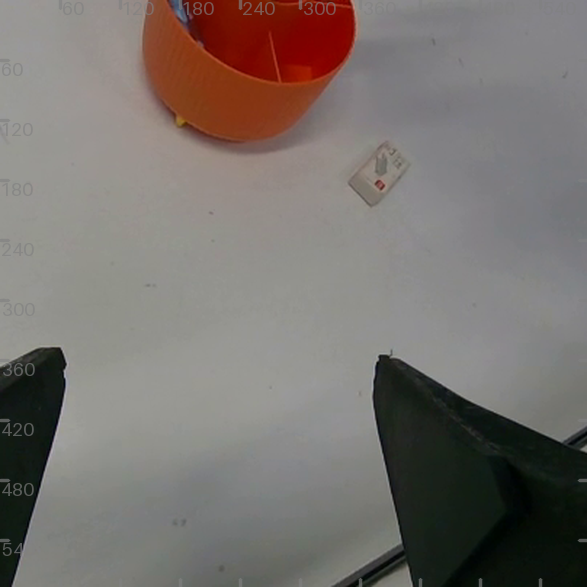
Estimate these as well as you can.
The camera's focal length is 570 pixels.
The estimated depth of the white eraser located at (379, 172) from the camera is 0.484 m.
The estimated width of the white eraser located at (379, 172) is 0.030 m.
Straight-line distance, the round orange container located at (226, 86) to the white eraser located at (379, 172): 0.168 m.
